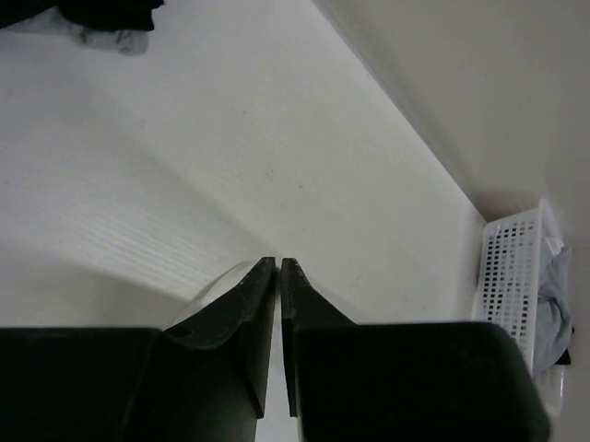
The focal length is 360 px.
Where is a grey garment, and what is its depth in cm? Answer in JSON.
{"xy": [554, 317], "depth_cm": 69.4}
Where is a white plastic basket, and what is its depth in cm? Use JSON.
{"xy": [511, 253], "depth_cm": 63.6}
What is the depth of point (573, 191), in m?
0.597
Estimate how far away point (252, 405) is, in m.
0.100
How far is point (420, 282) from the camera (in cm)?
52.6
